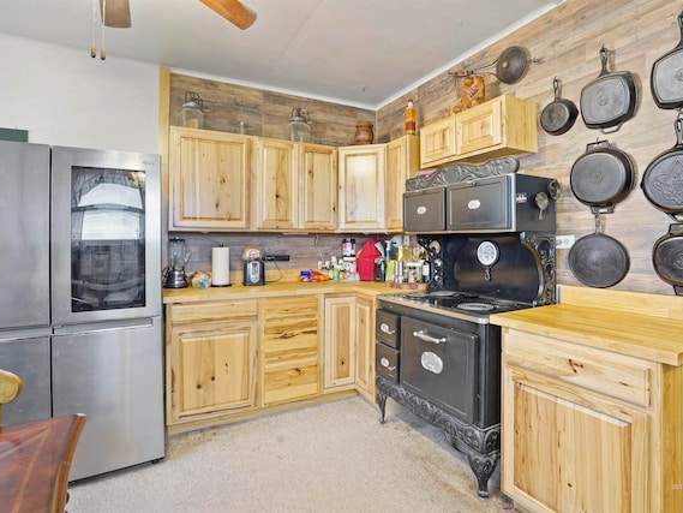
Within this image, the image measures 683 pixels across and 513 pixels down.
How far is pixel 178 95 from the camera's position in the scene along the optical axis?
10.1 ft

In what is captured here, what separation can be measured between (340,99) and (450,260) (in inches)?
76.9

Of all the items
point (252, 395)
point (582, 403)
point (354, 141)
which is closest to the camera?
point (582, 403)

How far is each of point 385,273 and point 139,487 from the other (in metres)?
2.24

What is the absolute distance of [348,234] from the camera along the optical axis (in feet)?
12.2

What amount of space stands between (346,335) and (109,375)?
1.61m

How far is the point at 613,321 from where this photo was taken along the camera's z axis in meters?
1.62

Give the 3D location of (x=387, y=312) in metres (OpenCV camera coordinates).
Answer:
(0.31, 0.38, 2.58)

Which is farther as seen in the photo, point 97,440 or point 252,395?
point 252,395

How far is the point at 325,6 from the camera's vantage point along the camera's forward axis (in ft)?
7.26

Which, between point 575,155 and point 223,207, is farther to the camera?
point 223,207

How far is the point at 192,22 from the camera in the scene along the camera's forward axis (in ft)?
7.75

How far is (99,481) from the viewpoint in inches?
81.0

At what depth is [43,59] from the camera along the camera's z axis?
2.64m

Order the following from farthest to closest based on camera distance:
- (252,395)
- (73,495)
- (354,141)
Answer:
(354,141) → (252,395) → (73,495)

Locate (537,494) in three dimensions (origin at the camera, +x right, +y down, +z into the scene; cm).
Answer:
(84, 102, 161)

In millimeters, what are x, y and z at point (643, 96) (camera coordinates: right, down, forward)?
(1441, -761, 1782)

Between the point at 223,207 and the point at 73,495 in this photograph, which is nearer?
the point at 73,495

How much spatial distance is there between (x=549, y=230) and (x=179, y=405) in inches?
100

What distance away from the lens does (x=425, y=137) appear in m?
2.82

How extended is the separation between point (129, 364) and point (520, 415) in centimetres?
204

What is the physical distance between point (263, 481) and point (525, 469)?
1.31 meters

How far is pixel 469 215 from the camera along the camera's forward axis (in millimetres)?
2203
